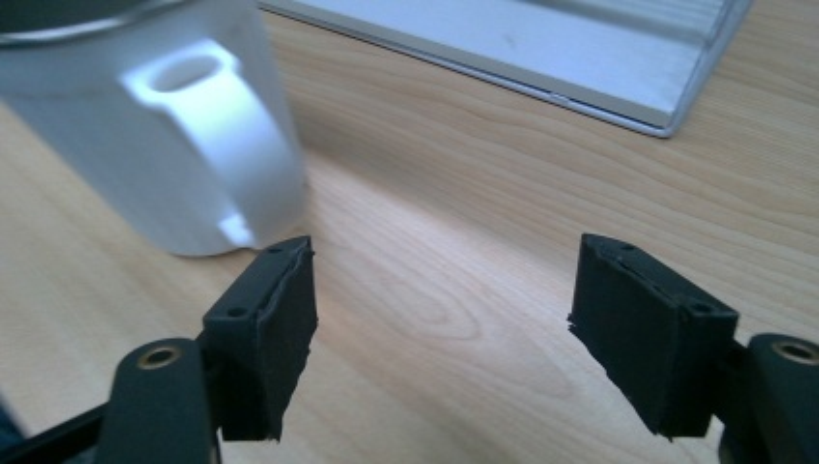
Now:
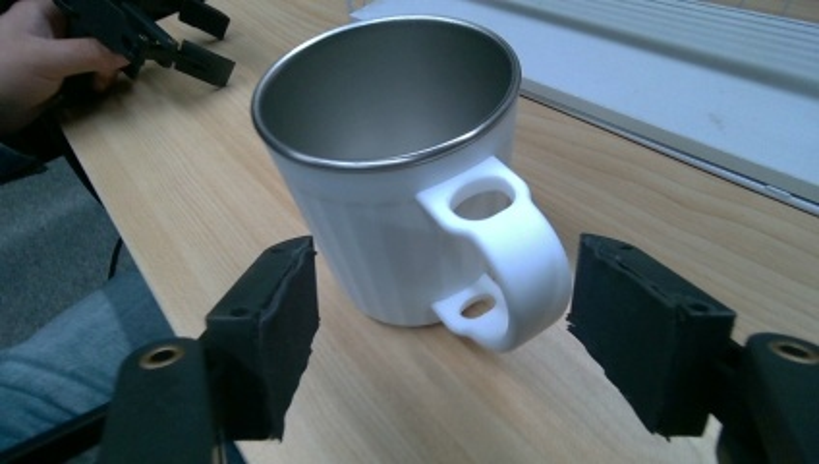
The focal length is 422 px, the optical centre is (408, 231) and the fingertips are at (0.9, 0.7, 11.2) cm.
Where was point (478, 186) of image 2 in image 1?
[190, 66]
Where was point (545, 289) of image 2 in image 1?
[264, 175]
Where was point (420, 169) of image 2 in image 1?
[119, 40]
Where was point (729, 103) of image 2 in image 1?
[520, 24]
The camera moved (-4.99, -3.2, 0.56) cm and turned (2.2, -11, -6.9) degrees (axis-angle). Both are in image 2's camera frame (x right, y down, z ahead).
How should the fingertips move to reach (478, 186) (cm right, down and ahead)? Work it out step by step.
Same point in image 1: (190, 66)
Lens distortion: small
Without the rotation = (190, 66) rotated by (-2.2, 11, 6.9) degrees = (305, 77)
Parallax in x = 305 − 478 = -173 px
Pixels from centre = 305 − 408 = -103 px
Depth = (focal length × move right − pixels from centre × move ahead) / parallax = (422 × (-4.99) − (-103) × 0.56) / (-173) = (-2105.78 − (-57.68)) / (-173) = -2048.1 / (-173) = 11.8 cm
Right of the camera = (x − centre x) × depth / focal length = (478 − 408) × 11.8 / 422 = 2.0 cm
Down from the camera = (y − centre y) × depth / focal length = (186 − 231) × 11.8 / 422 = -1.3 cm
From the fingertips = (right, down, depth) − fingertips = (2.0, -1.3, 11.8) − (0.9, 0.7, 11.2) = (1.1, -2.0, 0.6) cm
Between the fingers? maybe
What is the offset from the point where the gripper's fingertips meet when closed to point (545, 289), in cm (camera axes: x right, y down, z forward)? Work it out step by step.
Same point in image 1: (264, 175)
Lens distortion: small
Without the rotation = (264, 175) rotated by (-2.2, 11, 6.9) degrees = (356, 182)
Parallax in x = 356 − 545 = -189 px
Pixels from centre = 356 − 408 = -52 px
Depth = (focal length × move right − pixels from centre × move ahead) / parallax = (422 × (-4.99) − (-52) × 0.56) / (-189) = (-2105.78 − (-29.12)) / (-189) = -2076.66 / (-189) = 11.0 cm
Right of the camera = (x − centre x) × depth / focal length = (545 − 408) × 11.0 / 422 = 3.6 cm
Down from the camera = (y − centre y) × depth / focal length = (289 − 231) × 11.0 / 422 = 1.5 cm
From the fingertips = (right, down, depth) − fingertips = (3.6, 1.5, 11.0) − (0.9, 0.7, 11.2) = (2.7, 0.8, -0.2) cm
Between the fingers? maybe
